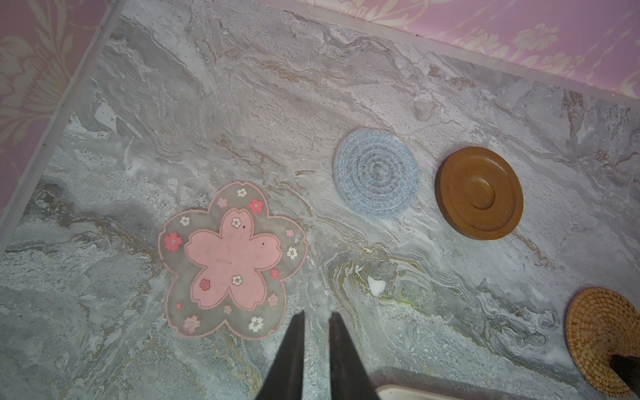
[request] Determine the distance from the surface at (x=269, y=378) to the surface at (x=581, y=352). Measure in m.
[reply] 0.385 m
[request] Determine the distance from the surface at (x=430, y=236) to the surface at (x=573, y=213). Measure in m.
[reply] 0.205 m
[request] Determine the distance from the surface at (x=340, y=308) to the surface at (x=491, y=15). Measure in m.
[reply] 0.405 m
